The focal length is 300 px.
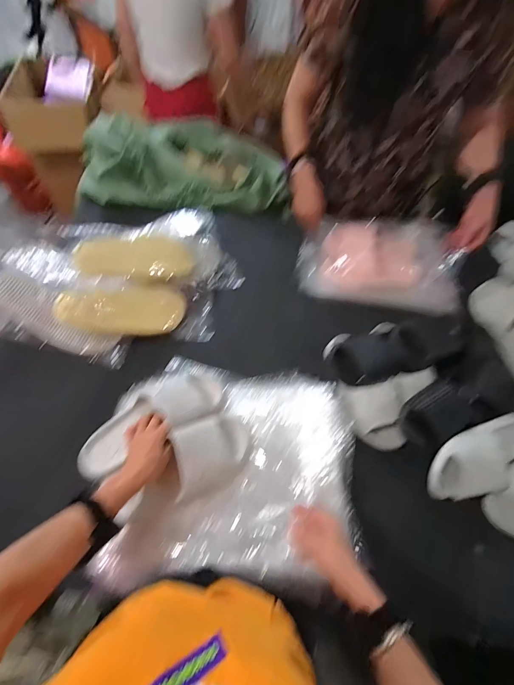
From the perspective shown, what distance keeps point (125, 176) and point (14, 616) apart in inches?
40.47

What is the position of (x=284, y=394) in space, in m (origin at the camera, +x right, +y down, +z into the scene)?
(0.056, 0.106, 0.612)

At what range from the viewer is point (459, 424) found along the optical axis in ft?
1.973

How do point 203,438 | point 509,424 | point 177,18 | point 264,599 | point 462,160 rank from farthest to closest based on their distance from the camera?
point 177,18, point 462,160, point 509,424, point 203,438, point 264,599

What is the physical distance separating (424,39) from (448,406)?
29.89 inches

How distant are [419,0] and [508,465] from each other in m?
0.921

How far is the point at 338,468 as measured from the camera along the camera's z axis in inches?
21.24

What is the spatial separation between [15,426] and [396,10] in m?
1.261

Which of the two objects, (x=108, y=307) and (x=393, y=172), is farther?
(x=393, y=172)

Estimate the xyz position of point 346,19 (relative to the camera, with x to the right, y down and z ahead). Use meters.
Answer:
(0.192, -0.691, 0.647)

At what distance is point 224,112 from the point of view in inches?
66.56

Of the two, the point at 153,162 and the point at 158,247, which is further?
the point at 153,162

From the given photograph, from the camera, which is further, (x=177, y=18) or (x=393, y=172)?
(x=177, y=18)

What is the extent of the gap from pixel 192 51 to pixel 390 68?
93.5 centimetres

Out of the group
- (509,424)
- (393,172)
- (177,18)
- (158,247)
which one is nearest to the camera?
(509,424)

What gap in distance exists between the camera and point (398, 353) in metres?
0.654

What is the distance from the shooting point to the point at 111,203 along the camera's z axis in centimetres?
97.3

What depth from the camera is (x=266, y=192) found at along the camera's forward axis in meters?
1.068

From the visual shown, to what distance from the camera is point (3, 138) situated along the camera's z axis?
167.6 centimetres

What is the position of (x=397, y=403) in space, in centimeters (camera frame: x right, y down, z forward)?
(28.8, 12.5, 62.2)

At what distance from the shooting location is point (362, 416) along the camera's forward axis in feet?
2.043

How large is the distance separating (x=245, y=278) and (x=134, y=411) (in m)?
0.455

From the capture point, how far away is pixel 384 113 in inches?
28.61
